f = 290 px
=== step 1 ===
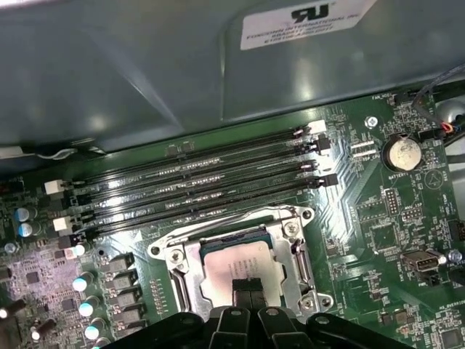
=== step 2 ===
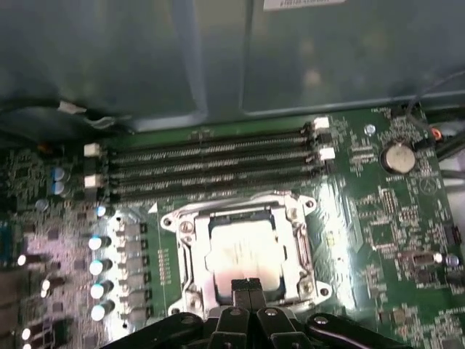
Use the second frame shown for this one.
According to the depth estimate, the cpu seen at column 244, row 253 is 17.8 cm from the camera.
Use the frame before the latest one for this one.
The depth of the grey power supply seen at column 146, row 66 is 7.2 cm.
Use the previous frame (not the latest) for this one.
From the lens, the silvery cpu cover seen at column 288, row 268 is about 16.9 cm away.
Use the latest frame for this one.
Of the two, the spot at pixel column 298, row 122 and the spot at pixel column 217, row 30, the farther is the spot at pixel column 298, row 122.
